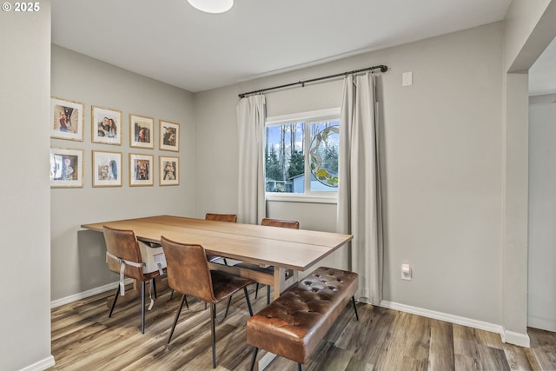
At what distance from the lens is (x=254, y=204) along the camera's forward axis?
352 centimetres

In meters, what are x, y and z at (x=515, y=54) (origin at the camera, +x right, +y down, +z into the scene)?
(1.67, -0.92, 1.94)

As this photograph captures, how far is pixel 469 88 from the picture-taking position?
2.39 m

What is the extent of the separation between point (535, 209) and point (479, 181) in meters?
0.54

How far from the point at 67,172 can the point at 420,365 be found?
355 centimetres

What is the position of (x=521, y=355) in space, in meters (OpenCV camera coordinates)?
(1.76, 1.23, 2.00)

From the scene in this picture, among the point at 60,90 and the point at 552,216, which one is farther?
the point at 60,90

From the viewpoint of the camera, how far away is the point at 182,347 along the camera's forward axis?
2100 millimetres

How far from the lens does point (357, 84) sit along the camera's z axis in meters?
2.82

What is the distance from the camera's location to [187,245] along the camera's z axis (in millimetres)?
1788

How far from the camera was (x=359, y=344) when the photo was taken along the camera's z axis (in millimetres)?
2133

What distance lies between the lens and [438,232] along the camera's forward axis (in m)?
2.54

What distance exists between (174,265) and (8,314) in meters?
0.99

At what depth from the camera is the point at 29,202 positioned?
71.1 inches

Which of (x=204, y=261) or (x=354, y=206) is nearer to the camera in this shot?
(x=204, y=261)

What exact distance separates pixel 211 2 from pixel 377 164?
1994 millimetres

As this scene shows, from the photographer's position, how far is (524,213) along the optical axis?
6.91 ft

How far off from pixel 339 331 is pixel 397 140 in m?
1.84

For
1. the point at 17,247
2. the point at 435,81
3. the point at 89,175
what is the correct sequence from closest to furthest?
the point at 17,247 → the point at 435,81 → the point at 89,175

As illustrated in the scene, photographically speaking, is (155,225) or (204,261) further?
(155,225)

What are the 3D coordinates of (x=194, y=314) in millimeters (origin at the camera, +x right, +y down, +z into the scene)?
(-791, 1222, 2604)

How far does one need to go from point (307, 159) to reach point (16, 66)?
2.61 m

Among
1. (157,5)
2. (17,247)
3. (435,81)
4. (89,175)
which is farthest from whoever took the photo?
(89,175)
